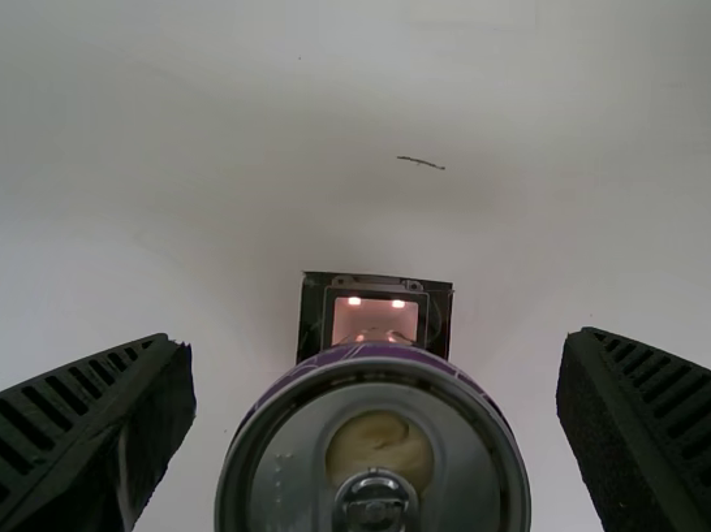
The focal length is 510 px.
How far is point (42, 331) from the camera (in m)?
0.230
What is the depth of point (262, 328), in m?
0.237
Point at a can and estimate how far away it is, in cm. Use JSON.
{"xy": [374, 501], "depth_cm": 8.8}
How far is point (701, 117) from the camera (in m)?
0.253
